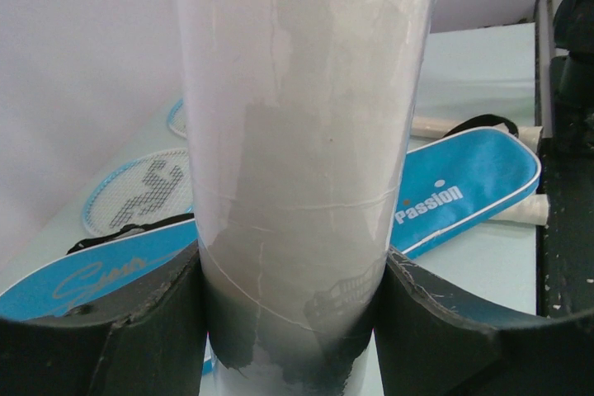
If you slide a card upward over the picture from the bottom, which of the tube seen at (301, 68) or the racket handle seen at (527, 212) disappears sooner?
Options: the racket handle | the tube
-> the racket handle
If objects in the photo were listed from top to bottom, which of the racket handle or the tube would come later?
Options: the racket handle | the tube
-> the racket handle
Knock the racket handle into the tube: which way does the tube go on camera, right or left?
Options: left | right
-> left
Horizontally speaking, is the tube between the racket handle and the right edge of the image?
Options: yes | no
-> no
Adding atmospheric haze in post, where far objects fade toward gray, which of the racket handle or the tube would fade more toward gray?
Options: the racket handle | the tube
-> the racket handle
